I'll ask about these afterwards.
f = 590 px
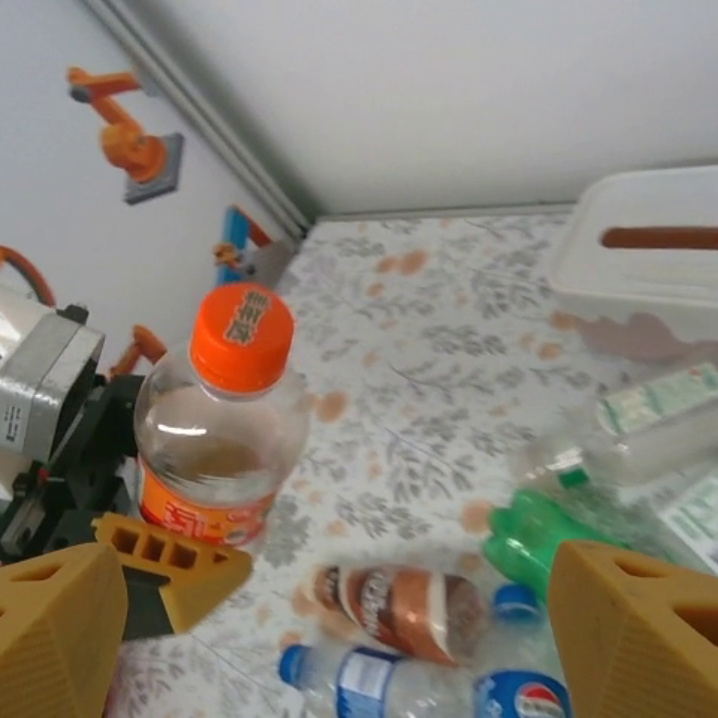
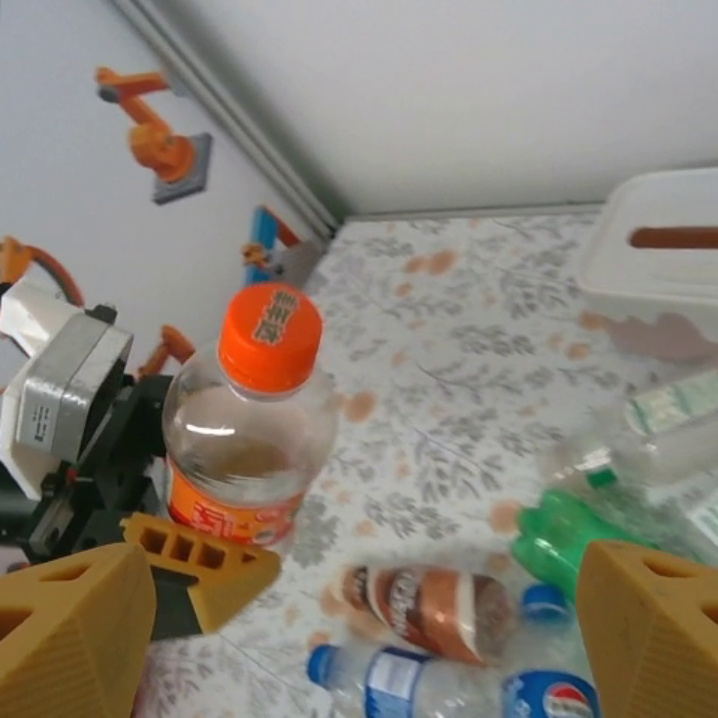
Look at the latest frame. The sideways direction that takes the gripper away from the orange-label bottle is right.
